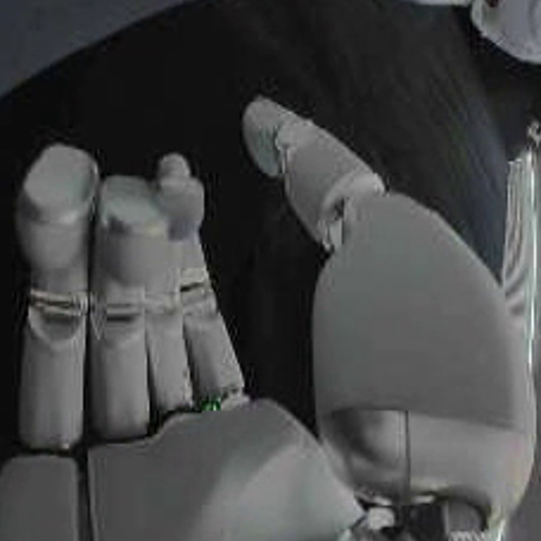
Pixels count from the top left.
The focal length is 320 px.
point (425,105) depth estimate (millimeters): 1459
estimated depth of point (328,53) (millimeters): 938
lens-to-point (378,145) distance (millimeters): 1044
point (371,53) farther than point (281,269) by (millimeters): 481
